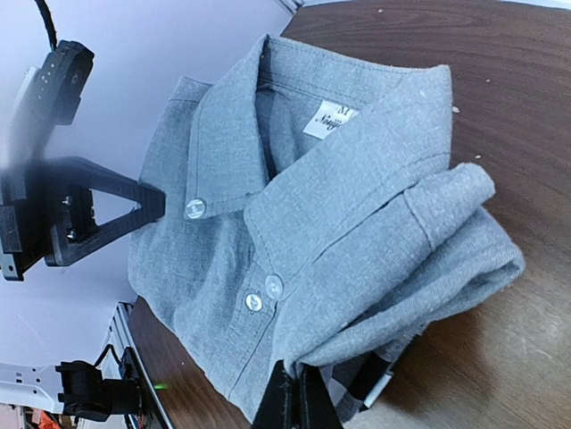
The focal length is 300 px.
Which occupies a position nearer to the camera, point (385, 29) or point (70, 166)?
point (70, 166)

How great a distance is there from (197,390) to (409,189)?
0.381 meters

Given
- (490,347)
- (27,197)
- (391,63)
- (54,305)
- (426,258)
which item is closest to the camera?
(426,258)

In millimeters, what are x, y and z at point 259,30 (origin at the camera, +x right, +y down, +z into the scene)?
(-60, -356, 519)

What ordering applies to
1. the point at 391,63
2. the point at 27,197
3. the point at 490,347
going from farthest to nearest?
the point at 391,63
the point at 490,347
the point at 27,197

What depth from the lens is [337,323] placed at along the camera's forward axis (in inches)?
3.36

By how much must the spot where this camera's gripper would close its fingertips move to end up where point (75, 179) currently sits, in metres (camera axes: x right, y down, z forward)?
(-0.127, -0.074, 0.053)

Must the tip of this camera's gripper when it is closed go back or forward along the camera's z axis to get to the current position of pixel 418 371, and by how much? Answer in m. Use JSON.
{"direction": "forward", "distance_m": 0.105}

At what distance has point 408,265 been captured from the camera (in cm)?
8.5

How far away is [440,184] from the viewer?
0.085 m

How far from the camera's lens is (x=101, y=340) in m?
0.566

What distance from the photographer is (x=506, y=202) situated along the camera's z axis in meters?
0.194

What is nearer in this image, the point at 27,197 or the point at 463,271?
the point at 463,271

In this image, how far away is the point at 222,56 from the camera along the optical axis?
498mm

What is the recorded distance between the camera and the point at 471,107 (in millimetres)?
232

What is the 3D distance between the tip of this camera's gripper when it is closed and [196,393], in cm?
33.2

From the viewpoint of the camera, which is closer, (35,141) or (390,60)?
(35,141)

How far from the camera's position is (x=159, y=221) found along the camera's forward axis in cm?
18.1

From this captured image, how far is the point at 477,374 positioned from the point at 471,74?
0.265 meters

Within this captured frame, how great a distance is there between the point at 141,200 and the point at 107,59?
37.3cm

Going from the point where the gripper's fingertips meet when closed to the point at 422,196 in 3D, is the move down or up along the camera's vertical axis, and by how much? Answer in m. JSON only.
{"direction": "up", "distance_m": 0.060}

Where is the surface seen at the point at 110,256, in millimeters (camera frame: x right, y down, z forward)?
(-354, 87, 520)

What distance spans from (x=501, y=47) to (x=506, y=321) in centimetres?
25.6

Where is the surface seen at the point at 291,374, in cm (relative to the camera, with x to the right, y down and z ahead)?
(0.0, 4.7, 8.0)

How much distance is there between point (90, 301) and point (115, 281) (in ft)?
0.251

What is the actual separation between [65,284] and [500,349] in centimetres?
66.9

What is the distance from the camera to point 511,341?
6.34 inches
